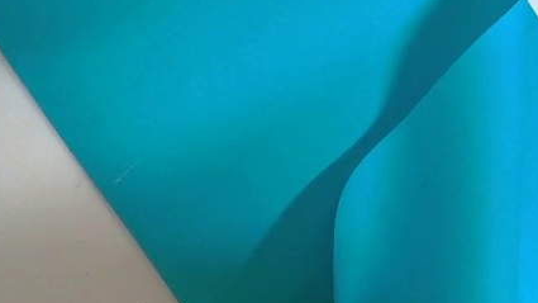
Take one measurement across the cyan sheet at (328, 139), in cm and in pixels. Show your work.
Physical size ~ 9.7 cm
Edge pixels: (154, 263), (524, 0)
Size in the image = sqrt((524 - 154)**2 + (263 - 0)**2) = 454 px
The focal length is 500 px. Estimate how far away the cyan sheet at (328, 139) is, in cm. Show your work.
Depth = focal length * physical size / size in the image = 500 * 9.7 / 454 = 10.7 cm
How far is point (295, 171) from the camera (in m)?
0.098
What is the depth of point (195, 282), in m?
0.092
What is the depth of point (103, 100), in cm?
9.2
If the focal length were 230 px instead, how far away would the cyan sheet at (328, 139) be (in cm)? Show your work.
Depth = focal length * physical size / size in the image = 230 * 9.7 / 454 = 4.9 cm
